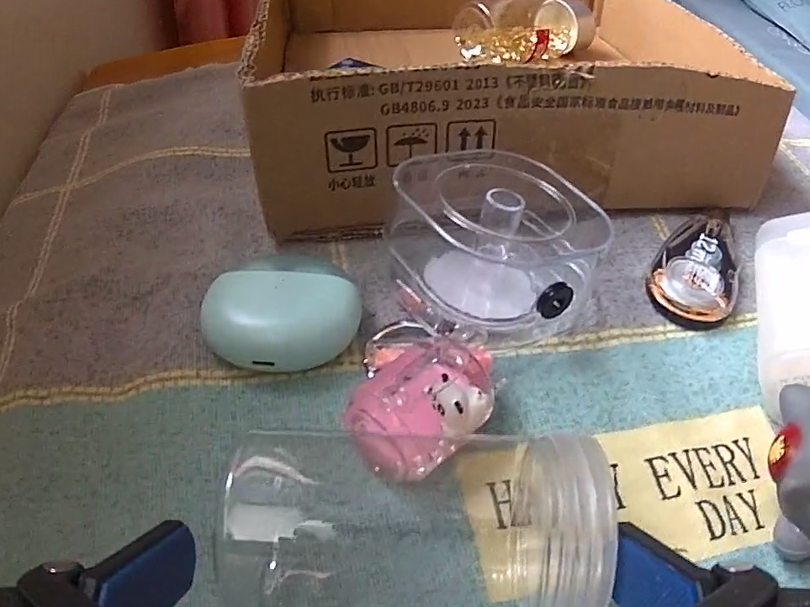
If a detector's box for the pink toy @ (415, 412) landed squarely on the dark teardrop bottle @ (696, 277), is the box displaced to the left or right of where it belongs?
right
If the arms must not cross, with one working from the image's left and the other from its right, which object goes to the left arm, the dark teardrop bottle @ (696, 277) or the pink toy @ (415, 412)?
the pink toy
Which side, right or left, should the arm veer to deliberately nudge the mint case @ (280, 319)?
left
